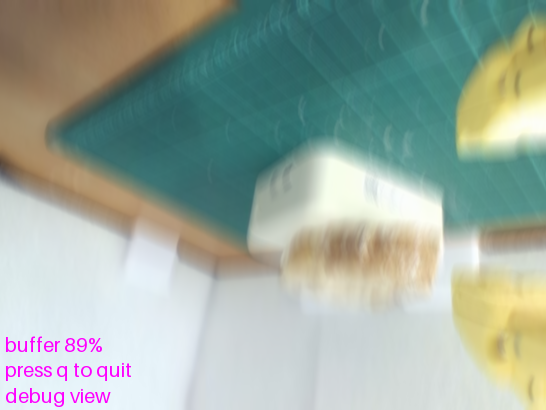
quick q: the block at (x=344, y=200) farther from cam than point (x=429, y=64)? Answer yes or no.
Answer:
yes
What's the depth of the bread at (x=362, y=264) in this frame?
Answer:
29.8cm
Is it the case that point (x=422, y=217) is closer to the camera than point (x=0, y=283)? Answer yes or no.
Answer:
yes
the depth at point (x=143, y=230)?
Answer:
59.5cm
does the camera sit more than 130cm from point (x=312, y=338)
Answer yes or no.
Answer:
no
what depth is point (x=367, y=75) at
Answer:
26.5cm
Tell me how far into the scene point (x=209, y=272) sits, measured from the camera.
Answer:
69.3cm
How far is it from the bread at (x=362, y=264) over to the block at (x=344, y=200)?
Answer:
5.3cm
